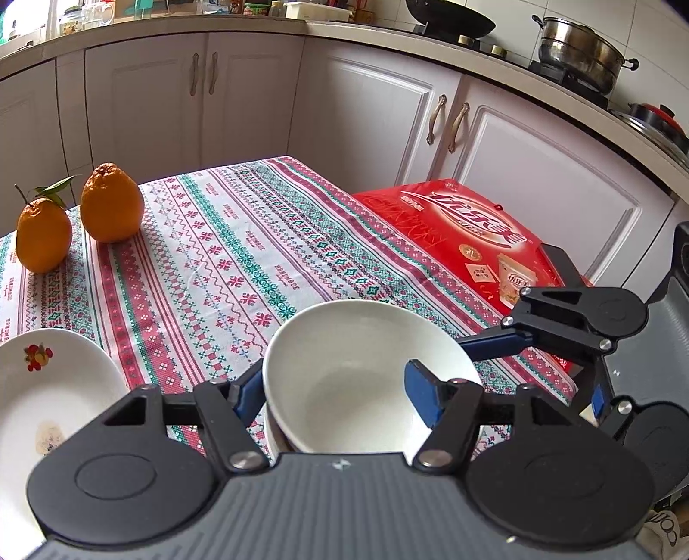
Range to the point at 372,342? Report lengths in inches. I'd say 7.2 inches.
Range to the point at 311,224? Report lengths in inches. I'd say 16.4 inches.
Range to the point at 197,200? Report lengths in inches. I'd say 16.0 inches.
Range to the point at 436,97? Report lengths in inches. I'd say 27.6 inches.
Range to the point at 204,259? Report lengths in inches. I'd say 12.9 inches.
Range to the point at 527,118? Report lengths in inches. I'd say 22.6 inches.
